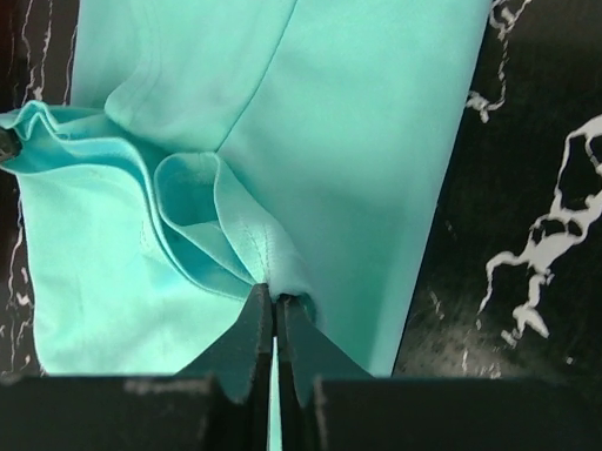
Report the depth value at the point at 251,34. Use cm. The point at 251,34 sits about 20.5 cm away.
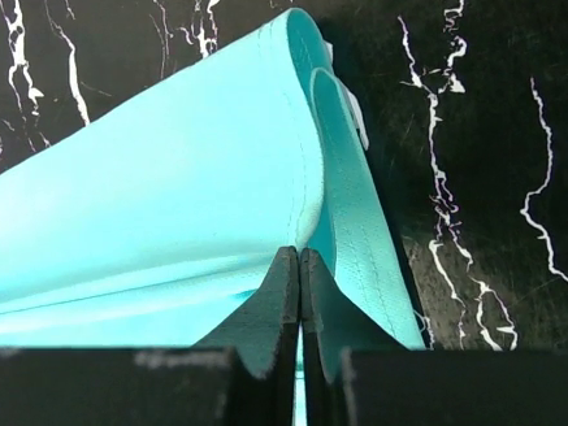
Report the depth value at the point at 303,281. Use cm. The point at 303,281 sits about 11.9 cm away.
